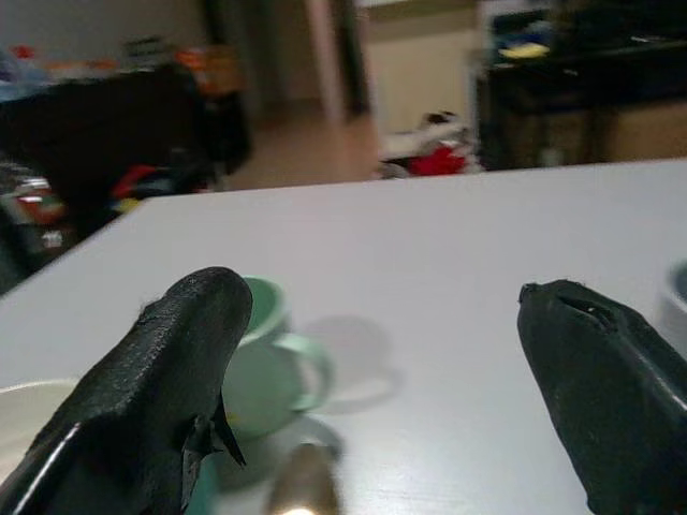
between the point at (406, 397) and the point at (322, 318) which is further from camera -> point at (322, 318)
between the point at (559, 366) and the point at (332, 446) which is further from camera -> point at (332, 446)
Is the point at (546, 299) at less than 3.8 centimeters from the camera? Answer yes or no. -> No.
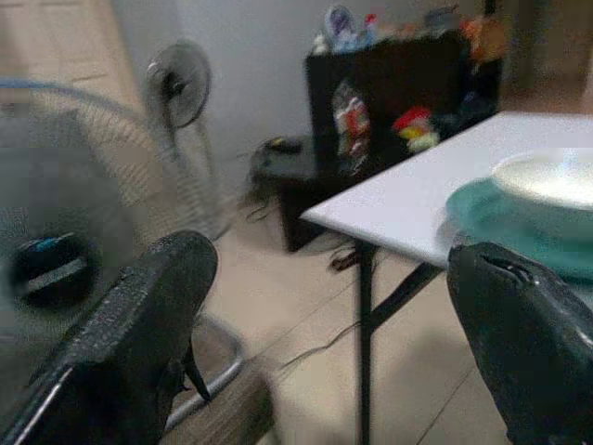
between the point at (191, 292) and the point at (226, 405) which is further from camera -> point at (226, 405)
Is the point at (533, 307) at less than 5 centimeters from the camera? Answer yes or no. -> No.
